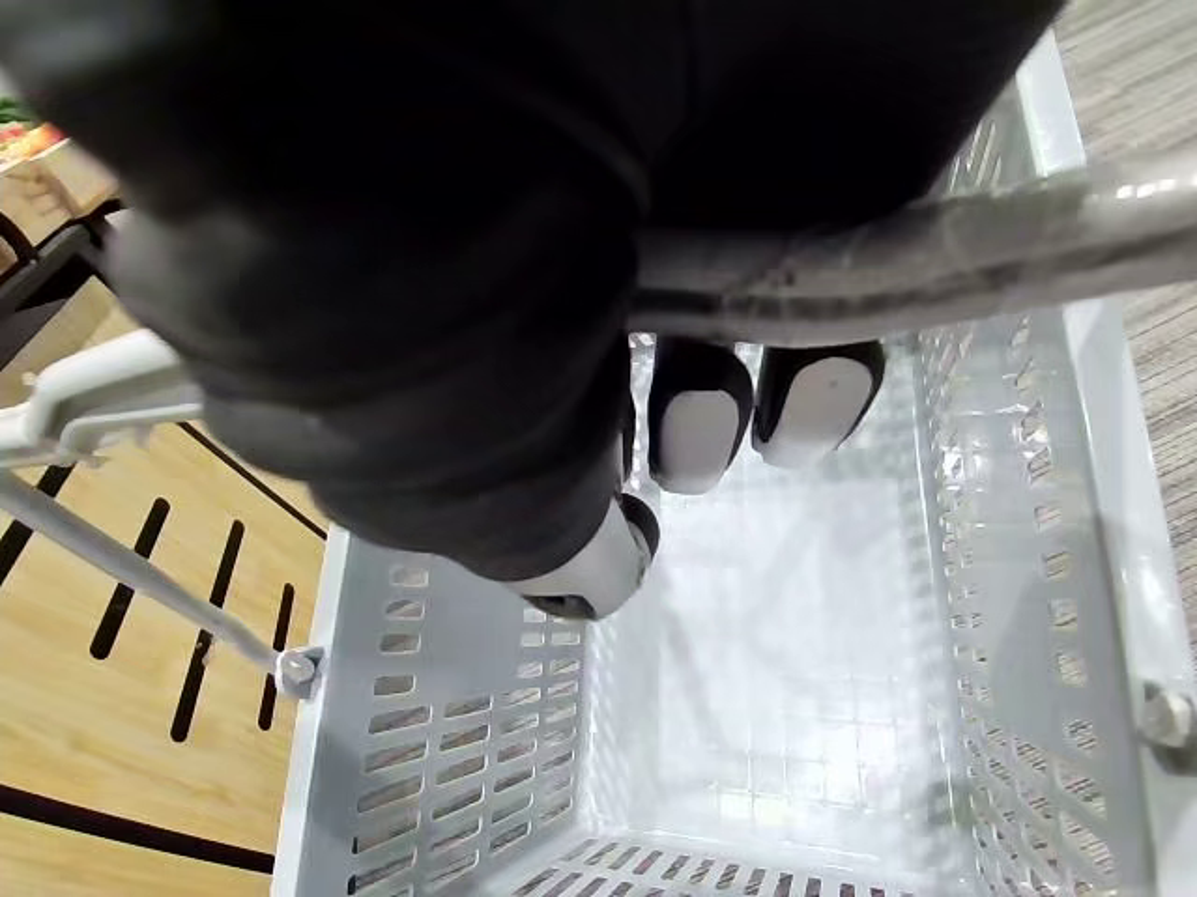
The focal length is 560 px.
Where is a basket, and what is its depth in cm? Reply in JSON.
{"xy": [879, 677], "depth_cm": 30.9}
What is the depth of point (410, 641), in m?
0.252
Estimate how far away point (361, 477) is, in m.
0.062
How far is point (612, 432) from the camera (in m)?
0.074
